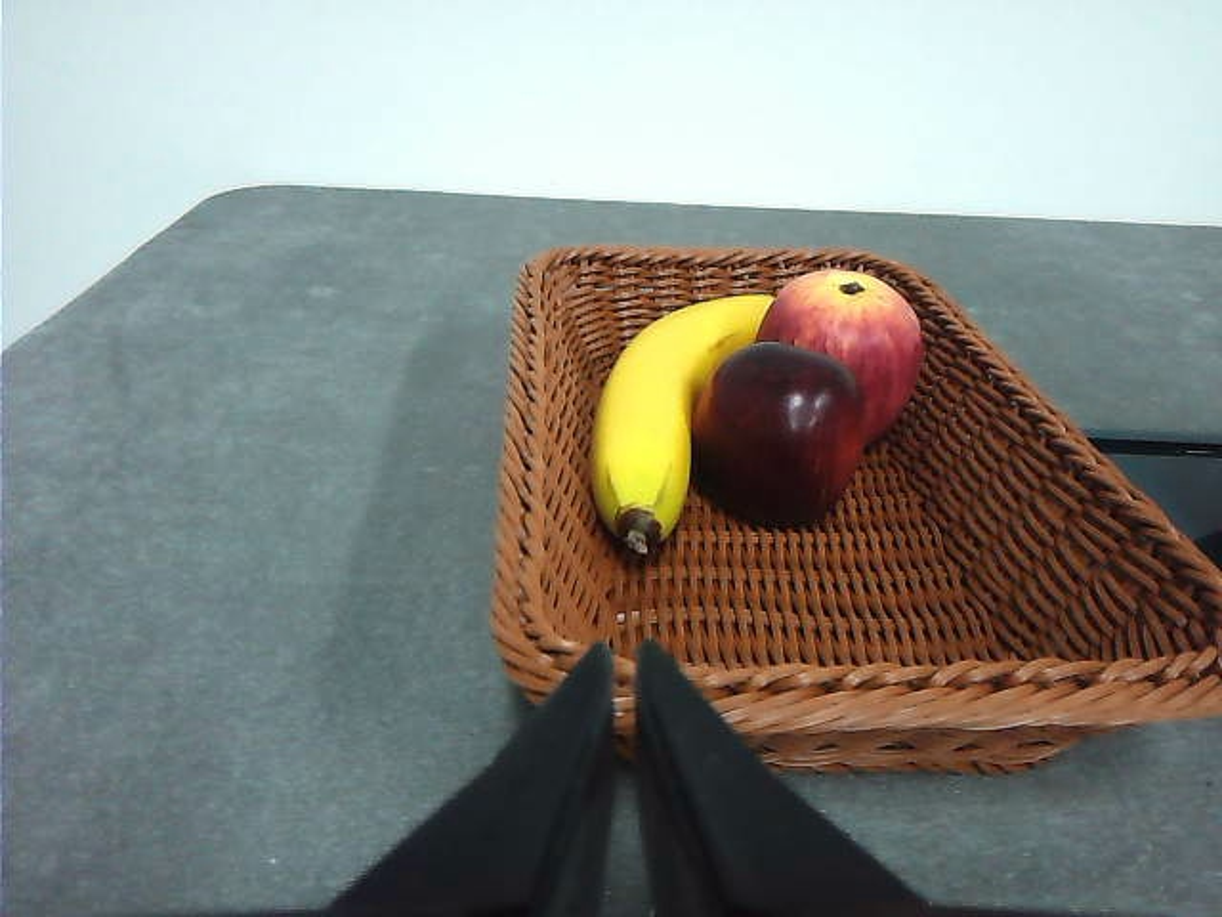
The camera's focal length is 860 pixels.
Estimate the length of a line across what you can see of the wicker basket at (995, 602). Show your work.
Real span ≈ 19.1 cm
Edge pixels: (501, 504), (1163, 515)
Span in pixels = √((1163 - 501)² + (515 - 504)²) = 662 px
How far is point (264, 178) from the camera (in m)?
0.69
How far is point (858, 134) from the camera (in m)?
0.69
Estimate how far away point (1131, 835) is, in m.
0.24
